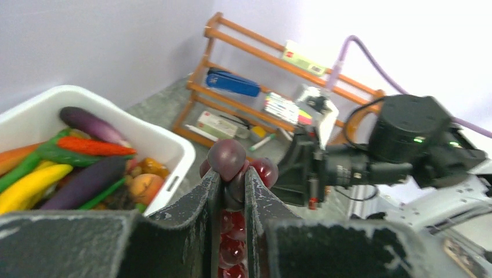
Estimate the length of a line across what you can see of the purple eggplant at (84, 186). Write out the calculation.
Actual span ~ 4.6 cm
Opposite edges: (77, 175), (92, 197)
Apparent span = sqrt((92 - 77)**2 + (197 - 175)**2) = 27 px
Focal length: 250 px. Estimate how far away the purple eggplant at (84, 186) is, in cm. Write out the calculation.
Depth = focal length * actual span / apparent span = 250 * 4.6 / 27 = 42.6 cm
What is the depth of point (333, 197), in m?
0.77
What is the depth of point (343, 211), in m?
0.75
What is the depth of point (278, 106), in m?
0.69
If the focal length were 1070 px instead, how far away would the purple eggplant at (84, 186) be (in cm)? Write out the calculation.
Depth = focal length * actual span / apparent span = 1070 * 4.6 / 27 = 182.3 cm
